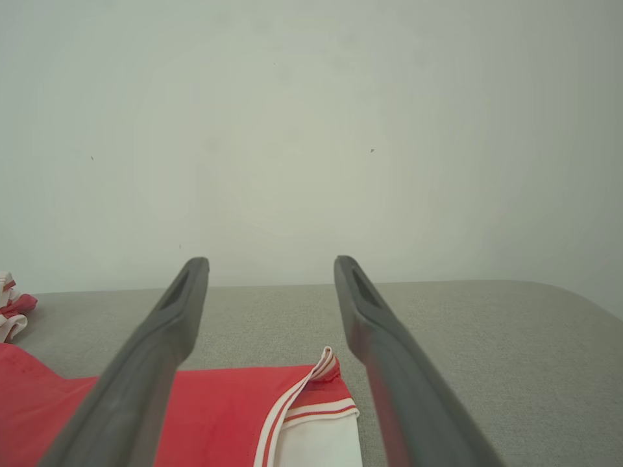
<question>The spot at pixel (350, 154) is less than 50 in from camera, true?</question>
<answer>yes</answer>
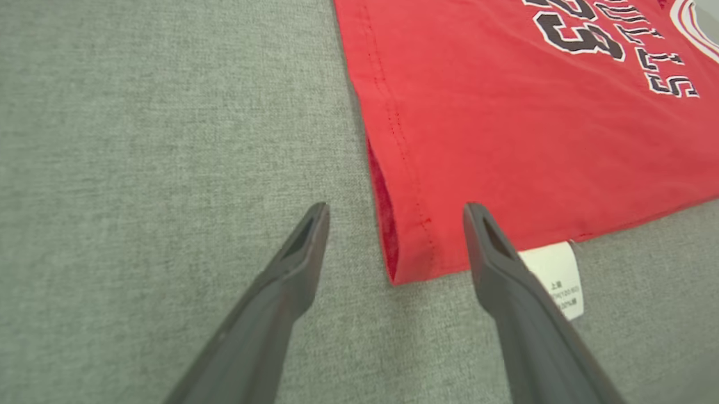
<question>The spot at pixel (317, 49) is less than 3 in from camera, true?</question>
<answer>no</answer>
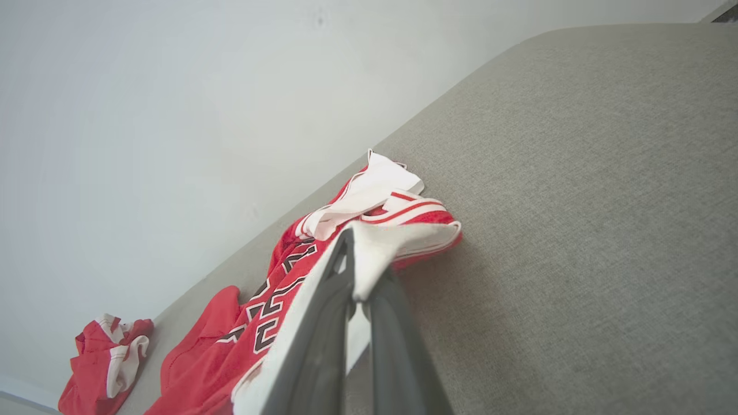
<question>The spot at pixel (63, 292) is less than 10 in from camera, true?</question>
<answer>no</answer>
